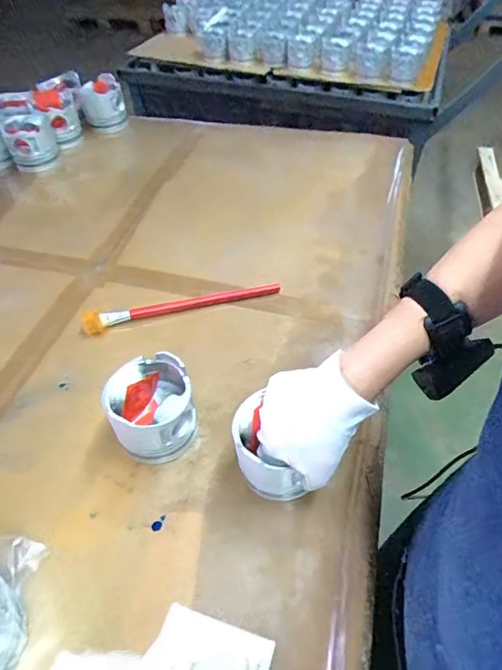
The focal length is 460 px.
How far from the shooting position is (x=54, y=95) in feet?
3.308

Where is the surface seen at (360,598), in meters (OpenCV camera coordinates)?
(0.100, 0.241, 0.424)

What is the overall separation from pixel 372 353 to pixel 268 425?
0.121 m

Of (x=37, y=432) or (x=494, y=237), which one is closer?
(x=494, y=237)

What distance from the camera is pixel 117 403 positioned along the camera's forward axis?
0.499 meters

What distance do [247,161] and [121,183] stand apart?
0.304 meters

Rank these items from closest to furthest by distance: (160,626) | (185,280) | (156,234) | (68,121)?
1. (160,626)
2. (185,280)
3. (156,234)
4. (68,121)

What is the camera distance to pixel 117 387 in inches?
19.49

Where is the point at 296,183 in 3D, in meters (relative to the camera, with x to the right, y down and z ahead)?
(0.089, -0.298, 0.917)

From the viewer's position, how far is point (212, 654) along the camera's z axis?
401 millimetres

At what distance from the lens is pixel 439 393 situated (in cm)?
42.0

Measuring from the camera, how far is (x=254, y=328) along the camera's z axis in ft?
2.171

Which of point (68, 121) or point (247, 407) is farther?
point (68, 121)

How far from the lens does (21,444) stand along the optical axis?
54.1 cm

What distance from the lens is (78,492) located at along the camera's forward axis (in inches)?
19.84

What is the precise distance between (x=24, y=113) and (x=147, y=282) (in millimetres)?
559

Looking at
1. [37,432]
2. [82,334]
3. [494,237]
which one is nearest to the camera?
[494,237]

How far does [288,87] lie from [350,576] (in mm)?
1650

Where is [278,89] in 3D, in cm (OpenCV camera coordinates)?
(9.9, -87.5, 165.8)

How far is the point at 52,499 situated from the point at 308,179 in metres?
0.728

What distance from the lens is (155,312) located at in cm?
66.2

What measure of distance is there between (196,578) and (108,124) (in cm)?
98.6
